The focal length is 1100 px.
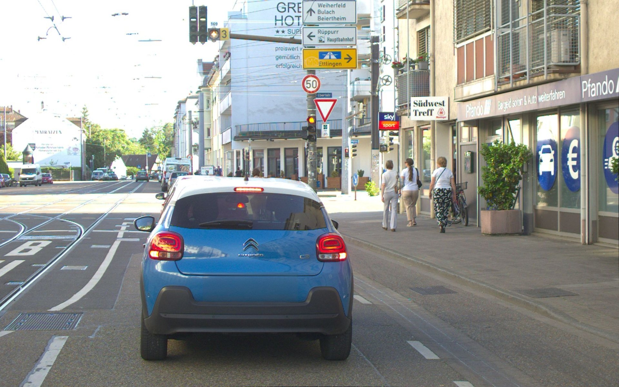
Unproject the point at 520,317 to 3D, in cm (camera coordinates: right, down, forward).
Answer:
(229, 136, 1184)

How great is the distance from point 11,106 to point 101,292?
2401 inches

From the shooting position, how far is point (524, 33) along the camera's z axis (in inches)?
846

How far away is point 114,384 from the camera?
317 inches

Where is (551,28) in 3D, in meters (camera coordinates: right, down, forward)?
(4.87, -3.18, 22.02)

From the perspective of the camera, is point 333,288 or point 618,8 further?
point 618,8

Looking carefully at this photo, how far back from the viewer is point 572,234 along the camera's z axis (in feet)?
67.6

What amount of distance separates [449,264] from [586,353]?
7721mm

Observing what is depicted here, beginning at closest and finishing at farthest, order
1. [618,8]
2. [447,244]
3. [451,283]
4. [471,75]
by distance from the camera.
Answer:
[451,283]
[618,8]
[447,244]
[471,75]

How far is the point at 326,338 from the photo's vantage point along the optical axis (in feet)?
27.1

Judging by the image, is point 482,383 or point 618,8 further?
point 618,8

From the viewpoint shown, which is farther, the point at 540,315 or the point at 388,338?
the point at 540,315

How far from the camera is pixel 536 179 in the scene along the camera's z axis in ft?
73.7

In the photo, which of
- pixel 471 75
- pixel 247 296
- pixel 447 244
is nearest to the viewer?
pixel 247 296

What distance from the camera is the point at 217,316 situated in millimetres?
8167

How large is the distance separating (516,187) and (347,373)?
1422 cm

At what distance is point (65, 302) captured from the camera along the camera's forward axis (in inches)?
510

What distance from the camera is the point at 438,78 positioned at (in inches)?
1180

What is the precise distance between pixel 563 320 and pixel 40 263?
10.1 meters

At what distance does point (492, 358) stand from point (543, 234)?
44.0 ft

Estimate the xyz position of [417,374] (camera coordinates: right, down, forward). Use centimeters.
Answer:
(86, 144, 863)

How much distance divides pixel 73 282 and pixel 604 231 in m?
9.23

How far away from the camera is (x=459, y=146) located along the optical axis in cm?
2973
